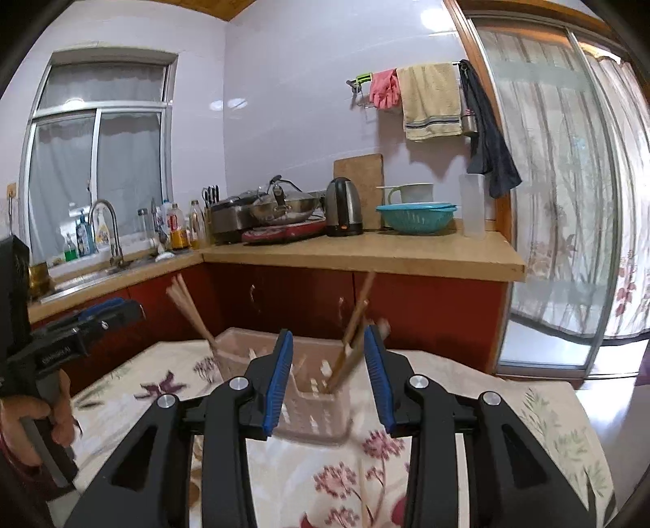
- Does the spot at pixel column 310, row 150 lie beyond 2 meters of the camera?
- No
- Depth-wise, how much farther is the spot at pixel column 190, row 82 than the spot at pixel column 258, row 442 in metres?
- Around 0.922 meters
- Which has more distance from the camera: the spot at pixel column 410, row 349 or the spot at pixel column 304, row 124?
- The spot at pixel column 304, row 124
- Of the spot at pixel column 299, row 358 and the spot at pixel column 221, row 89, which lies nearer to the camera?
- The spot at pixel column 299, row 358
